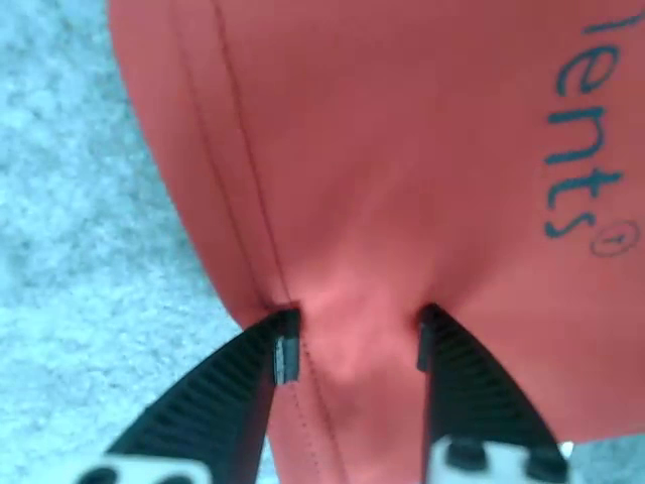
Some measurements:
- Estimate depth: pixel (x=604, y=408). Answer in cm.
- 14.2 cm.
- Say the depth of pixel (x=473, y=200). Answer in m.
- 0.120 m.
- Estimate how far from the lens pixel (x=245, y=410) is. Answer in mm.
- 94 mm.
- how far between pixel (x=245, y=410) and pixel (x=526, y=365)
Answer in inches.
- 3.5 in.
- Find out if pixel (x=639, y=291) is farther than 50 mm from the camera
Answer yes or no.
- Yes.
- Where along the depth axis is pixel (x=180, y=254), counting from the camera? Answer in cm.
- 14.0 cm.
